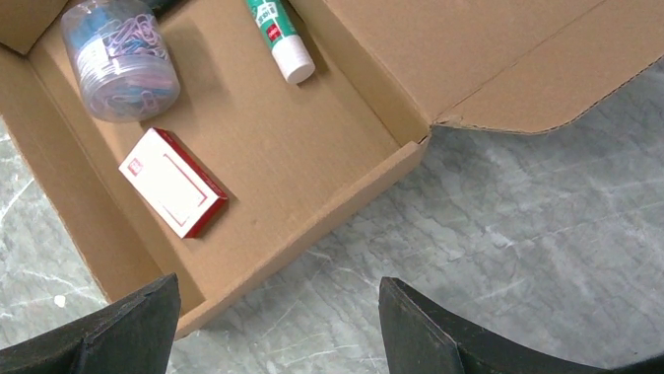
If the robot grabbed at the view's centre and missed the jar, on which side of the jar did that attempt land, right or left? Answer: Right
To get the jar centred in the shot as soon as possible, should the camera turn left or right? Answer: Left
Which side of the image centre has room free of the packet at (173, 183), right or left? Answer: Right
